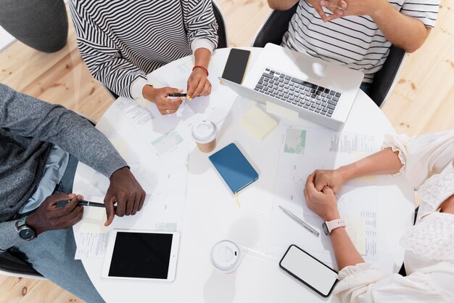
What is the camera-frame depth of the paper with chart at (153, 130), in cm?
124.7
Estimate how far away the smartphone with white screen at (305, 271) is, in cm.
99.2
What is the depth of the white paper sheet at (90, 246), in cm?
108.1
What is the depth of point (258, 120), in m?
1.227
